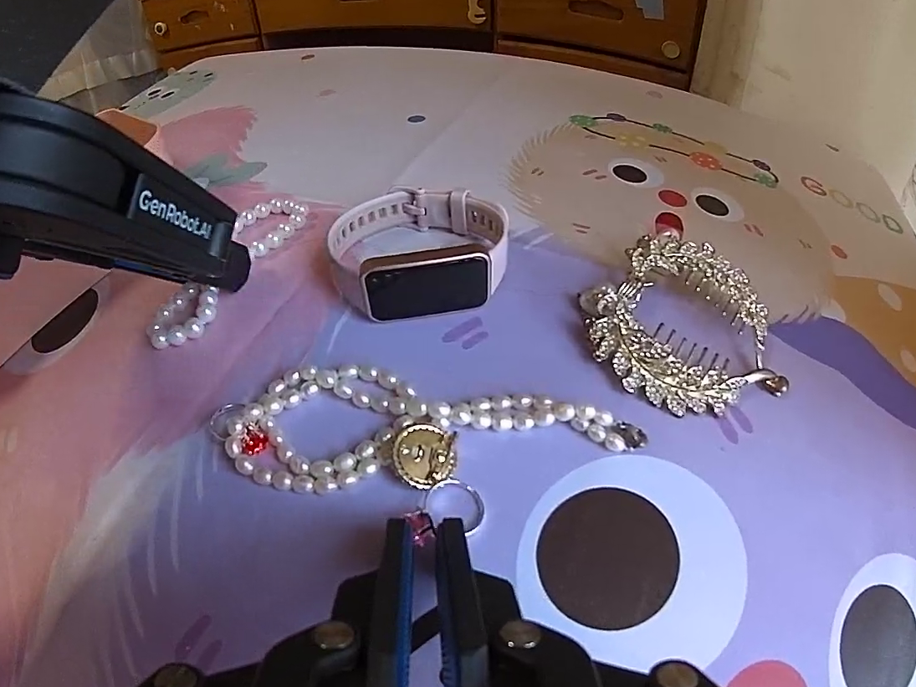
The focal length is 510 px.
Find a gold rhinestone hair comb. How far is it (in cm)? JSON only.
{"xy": [682, 380], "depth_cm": 14.9}
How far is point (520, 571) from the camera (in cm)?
12.6
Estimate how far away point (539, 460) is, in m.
0.143
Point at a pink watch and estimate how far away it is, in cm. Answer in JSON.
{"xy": [422, 282], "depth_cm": 16.4}
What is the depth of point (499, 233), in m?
0.180
